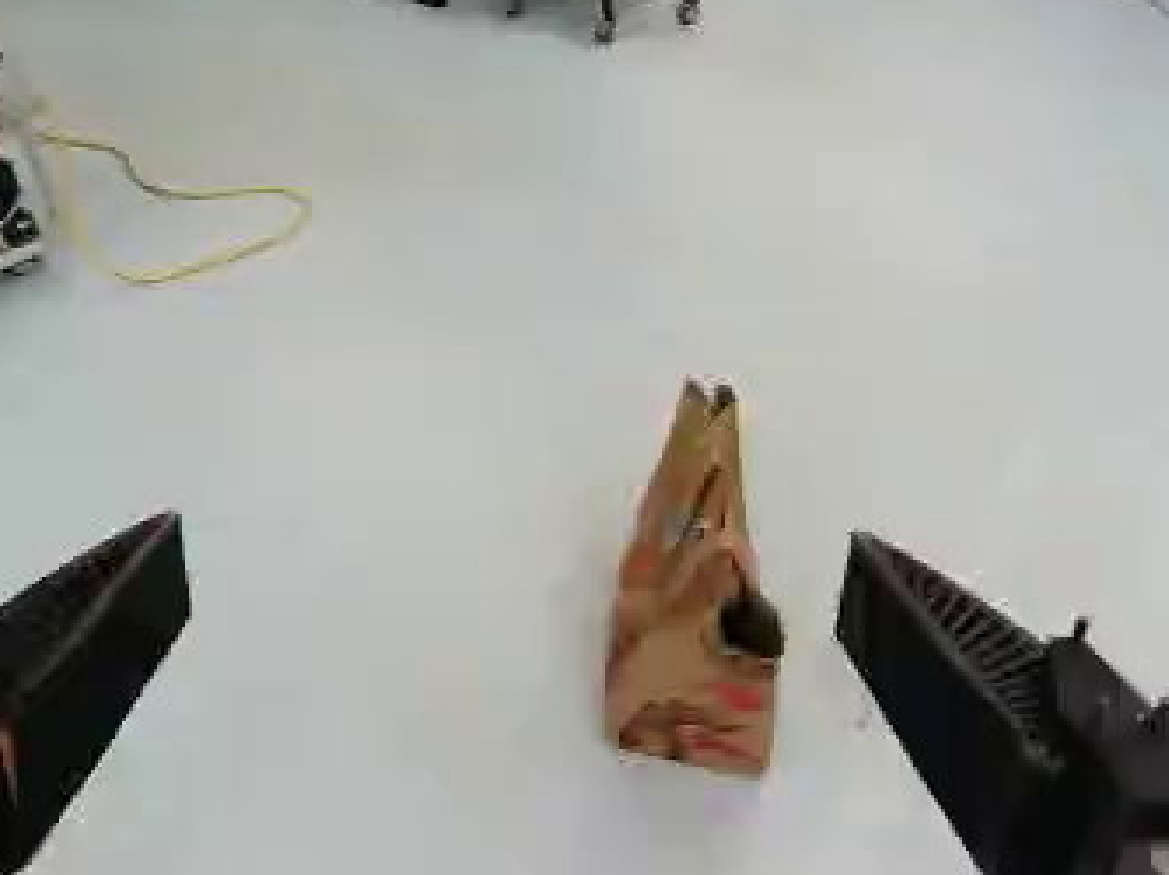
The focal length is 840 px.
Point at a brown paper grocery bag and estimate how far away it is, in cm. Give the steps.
Pixel: (694, 624)
Opposite edges: (683, 760), (723, 387)
Size in pixels = √((723 - 683)² + (760 - 387)²) = 375 px
Actual size ≈ 41.7 cm
Distance = focal length × actual size / size in pixels = 840 × 41.7 / 375 = 93.4 cm
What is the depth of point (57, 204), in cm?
183.2
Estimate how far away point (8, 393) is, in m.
1.386
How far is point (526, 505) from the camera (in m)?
1.243
